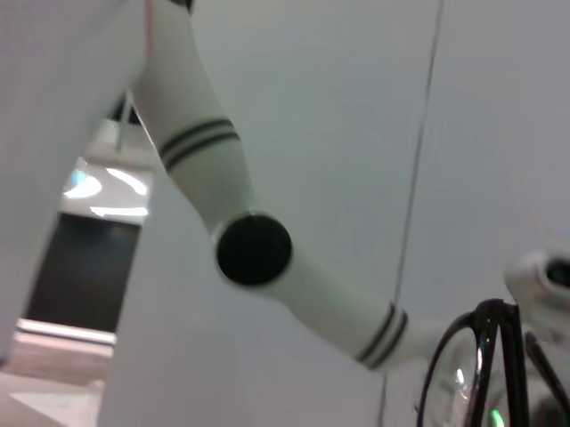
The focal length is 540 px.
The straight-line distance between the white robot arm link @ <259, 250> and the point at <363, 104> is 0.40 m.
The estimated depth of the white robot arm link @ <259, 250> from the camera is 0.44 m.
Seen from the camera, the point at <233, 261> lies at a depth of 0.44 m.
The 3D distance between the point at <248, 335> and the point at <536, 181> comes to 0.46 m.
